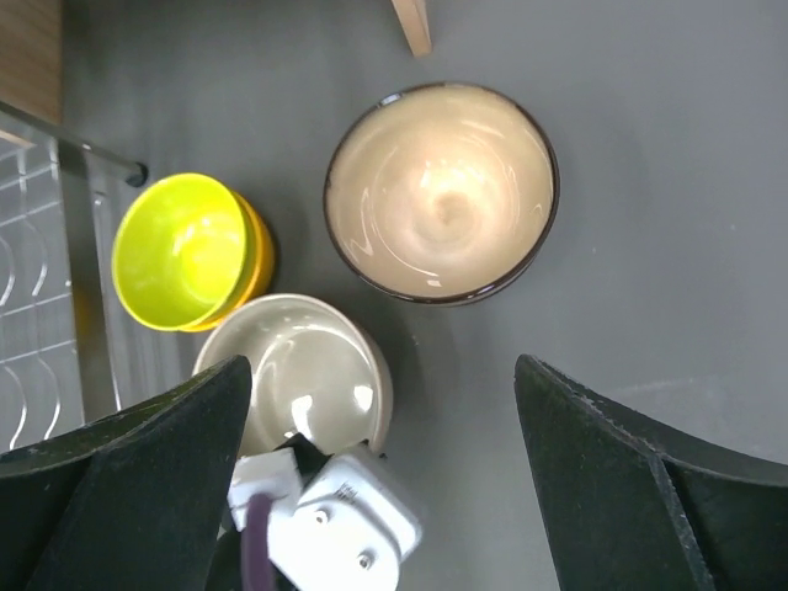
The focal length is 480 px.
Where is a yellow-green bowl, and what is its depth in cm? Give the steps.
Location: (181, 240)
Endpoints: (164, 329), (195, 173)
Size in pixels = √((195 - 164)² + (329 - 173)²) = 159 px
Physical size ≈ 11.4 cm
Depth = focal length · physical size / size in pixels = 480 · 11.4 / 159 = 34.4 cm
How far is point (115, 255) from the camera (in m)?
0.35
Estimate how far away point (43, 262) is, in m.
0.47
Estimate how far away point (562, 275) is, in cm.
34.0
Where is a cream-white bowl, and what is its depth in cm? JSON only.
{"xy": [321, 381], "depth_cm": 36.7}
